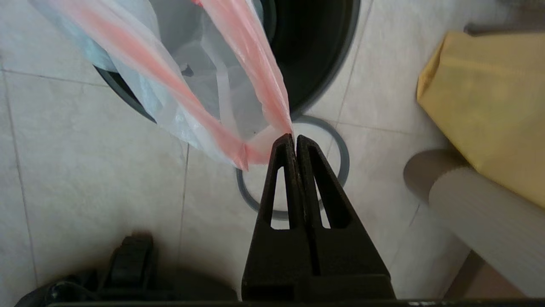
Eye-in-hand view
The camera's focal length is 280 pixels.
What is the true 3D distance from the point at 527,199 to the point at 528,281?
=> 13 cm
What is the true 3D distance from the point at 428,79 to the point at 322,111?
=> 23 cm
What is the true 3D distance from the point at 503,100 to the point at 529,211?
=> 18 cm
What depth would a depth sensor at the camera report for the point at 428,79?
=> 57 cm
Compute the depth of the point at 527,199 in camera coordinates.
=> 45 cm
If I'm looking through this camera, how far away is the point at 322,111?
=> 58 cm
